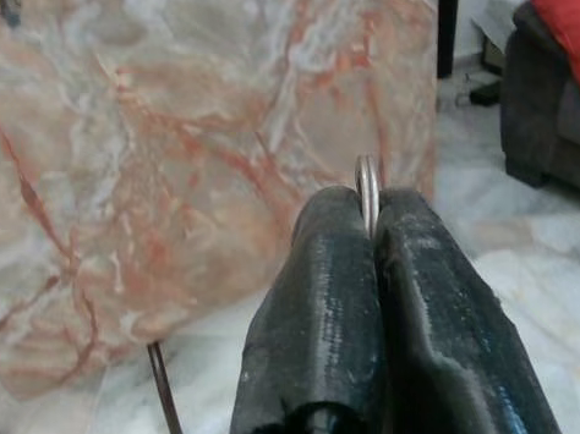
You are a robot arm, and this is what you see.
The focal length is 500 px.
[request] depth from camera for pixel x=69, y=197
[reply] Pixel x=69, y=197 sits about 71.2 centimeters away.
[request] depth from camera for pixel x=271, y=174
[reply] Pixel x=271, y=174 sits about 85.7 centimeters away.
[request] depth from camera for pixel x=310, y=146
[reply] Pixel x=310, y=146 sits about 87.1 centimeters away.
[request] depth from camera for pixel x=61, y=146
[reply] Pixel x=61, y=146 sits about 67.8 centimeters away.
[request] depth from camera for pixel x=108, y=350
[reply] Pixel x=108, y=350 sits about 84.5 centimeters away.
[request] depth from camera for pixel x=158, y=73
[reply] Pixel x=158, y=73 sits about 69.6 centimeters away.
